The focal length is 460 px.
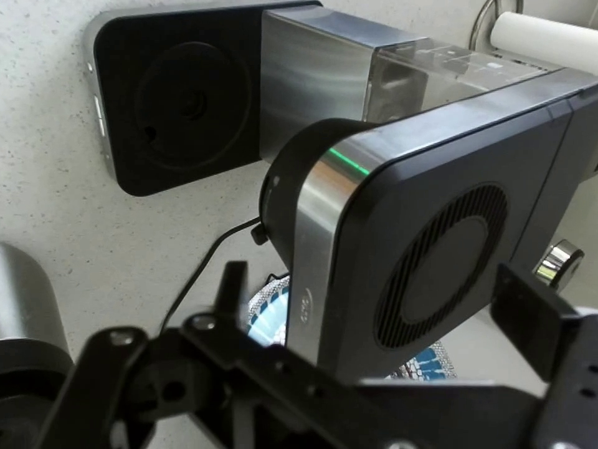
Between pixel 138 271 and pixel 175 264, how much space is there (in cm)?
5.0

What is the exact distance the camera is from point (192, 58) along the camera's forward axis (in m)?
0.422

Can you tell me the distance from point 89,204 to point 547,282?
926 millimetres

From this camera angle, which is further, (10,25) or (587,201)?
(587,201)

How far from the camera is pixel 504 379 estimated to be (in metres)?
0.927

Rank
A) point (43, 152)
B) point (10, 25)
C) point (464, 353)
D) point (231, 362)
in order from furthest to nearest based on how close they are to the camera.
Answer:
point (464, 353), point (43, 152), point (10, 25), point (231, 362)

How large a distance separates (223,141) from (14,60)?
20.3 cm

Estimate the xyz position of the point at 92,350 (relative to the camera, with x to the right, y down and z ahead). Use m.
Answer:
(-0.046, 0.028, 0.101)

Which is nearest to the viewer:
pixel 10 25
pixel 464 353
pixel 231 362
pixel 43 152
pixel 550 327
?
pixel 231 362

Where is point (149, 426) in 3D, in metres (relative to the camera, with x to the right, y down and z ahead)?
(-0.037, 0.050, 0.113)

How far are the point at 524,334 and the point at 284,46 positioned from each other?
1.203 ft

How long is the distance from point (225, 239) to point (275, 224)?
0.329 meters

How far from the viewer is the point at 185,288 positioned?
0.607 metres

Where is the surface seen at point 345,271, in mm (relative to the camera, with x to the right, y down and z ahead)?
(21, 21, 205)

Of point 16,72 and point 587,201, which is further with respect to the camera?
point 587,201

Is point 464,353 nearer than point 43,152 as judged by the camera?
No

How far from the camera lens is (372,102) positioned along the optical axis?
378mm

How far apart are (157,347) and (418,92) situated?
29.0cm

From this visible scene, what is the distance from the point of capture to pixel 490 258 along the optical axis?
12.01 inches

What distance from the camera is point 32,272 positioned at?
41.5cm

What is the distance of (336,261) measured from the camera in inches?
7.95

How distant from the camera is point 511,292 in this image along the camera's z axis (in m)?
0.149

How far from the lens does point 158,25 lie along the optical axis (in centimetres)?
38.8
